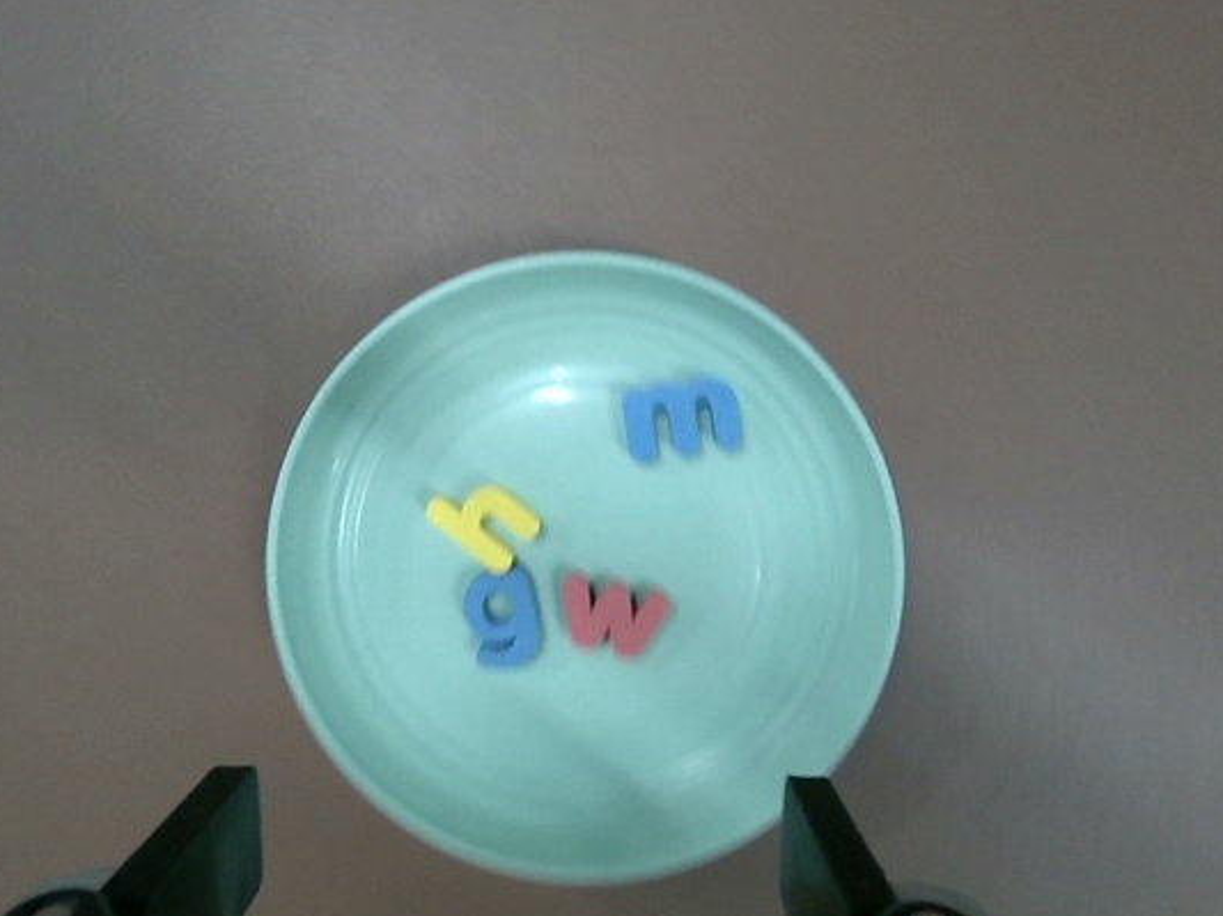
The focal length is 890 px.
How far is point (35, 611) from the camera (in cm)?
31.4
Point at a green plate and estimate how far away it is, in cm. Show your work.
Pixel: (579, 765)
Edge pixels: (353, 779), (814, 355)
Size in pixels = sqrt((814 - 353)**2 + (779 - 355)**2) = 626 px
Physical size ~ 19.8 cm
Depth = focal length * physical size / size in pixels = 890 * 19.8 / 626 = 28.2 cm
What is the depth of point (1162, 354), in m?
0.290
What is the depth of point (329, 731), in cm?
28.7
